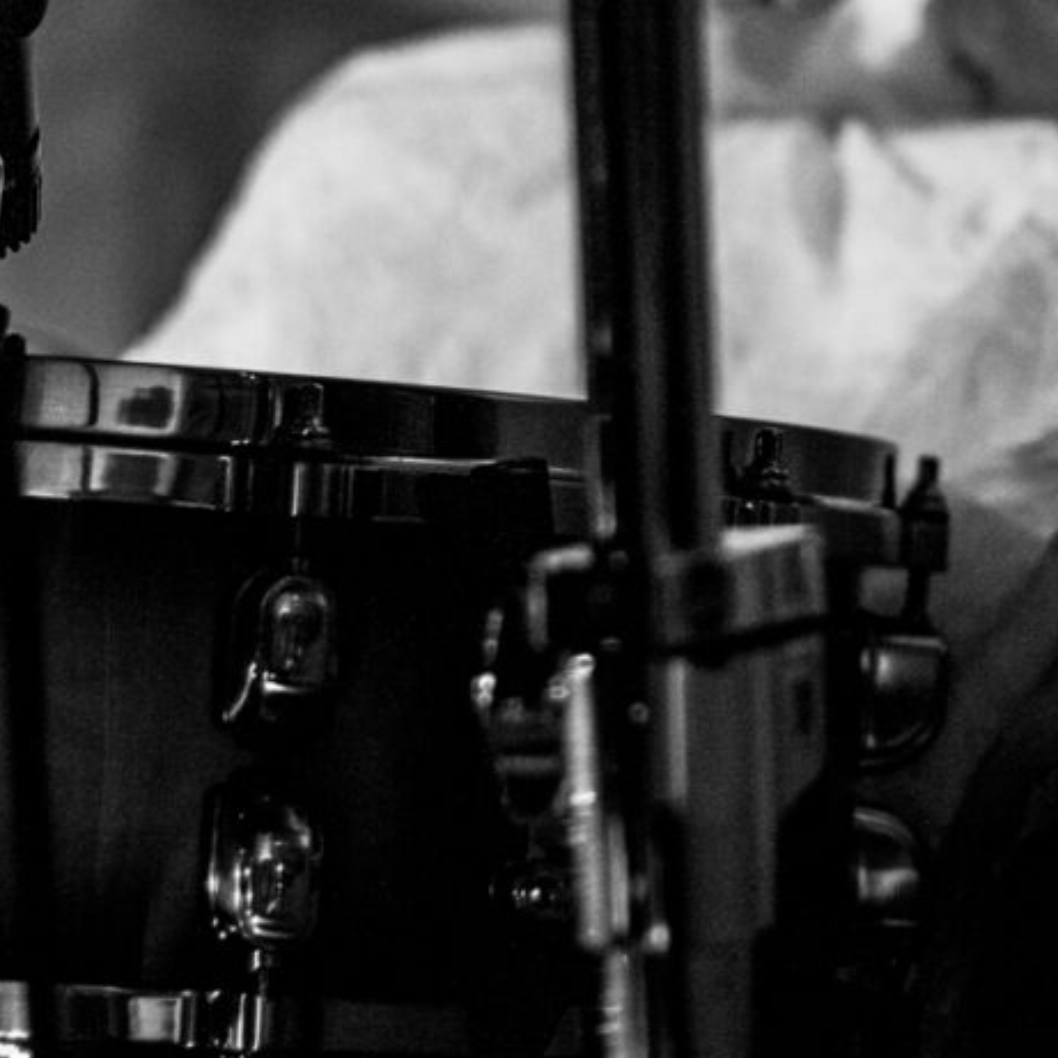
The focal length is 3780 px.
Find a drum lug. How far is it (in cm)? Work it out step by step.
Pixel: (260, 868)
Endpoints: (251, 783), (271, 960)
Size in the image = √((271 - 251)² + (960 - 783)²) = 178 px
True size ≈ 4.8 cm
Depth = focal length × true size / size in the image = 3780 × 4.8 / 178 = 101.9 cm
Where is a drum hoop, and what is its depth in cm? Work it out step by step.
Pixel: (347, 432)
Endpoints: (17, 425), (891, 455)
Size in the image = √((891 - 17)² + (455 - 425)²) = 875 px
True size ≈ 23.8 cm
Depth = focal length × true size / size in the image = 3780 × 23.8 / 875 = 102.8 cm
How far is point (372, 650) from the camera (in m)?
1.046
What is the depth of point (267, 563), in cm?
103.8
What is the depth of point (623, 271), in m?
0.920
